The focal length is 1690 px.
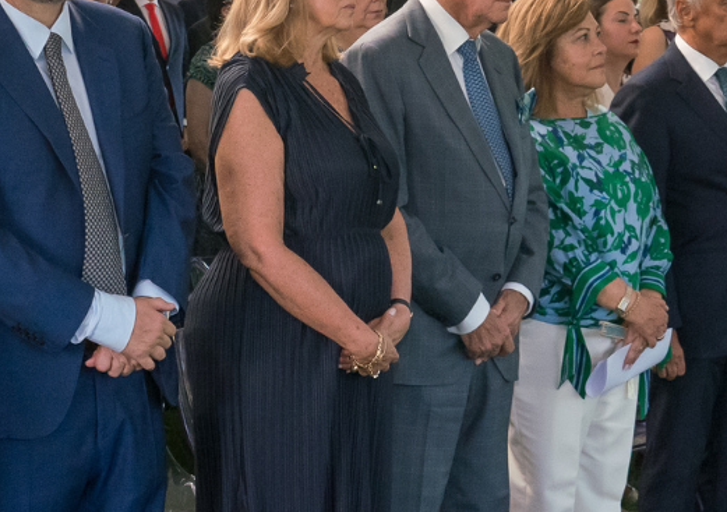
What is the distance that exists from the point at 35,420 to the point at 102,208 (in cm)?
40

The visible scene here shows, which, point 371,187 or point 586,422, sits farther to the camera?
point 586,422

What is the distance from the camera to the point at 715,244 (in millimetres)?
4439

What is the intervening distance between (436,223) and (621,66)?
1979mm

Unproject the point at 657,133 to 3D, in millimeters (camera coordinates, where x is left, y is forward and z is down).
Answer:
(-773, 4412, -323)

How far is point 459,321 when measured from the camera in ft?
11.9

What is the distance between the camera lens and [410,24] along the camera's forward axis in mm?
3775

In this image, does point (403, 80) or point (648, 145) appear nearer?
point (403, 80)

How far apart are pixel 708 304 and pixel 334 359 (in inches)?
57.5

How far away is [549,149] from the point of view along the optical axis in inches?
161

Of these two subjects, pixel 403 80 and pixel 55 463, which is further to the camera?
pixel 403 80

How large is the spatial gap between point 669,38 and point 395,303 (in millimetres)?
2140

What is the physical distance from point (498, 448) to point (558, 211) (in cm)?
61

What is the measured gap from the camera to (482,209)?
376 cm

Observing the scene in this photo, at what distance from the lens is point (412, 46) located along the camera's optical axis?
375cm

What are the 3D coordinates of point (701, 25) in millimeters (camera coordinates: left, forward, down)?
(-891, 4435, -608)

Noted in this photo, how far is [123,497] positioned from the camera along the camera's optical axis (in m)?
3.08

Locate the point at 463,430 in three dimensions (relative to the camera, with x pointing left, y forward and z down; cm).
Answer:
(-23, 385, 40)

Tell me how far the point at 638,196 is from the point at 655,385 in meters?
0.93

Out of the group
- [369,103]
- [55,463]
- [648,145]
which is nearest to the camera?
[55,463]

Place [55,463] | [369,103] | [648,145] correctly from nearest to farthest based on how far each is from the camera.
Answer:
[55,463], [369,103], [648,145]

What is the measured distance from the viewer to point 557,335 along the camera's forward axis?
4108 millimetres

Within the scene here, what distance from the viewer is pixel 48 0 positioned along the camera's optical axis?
9.89 feet
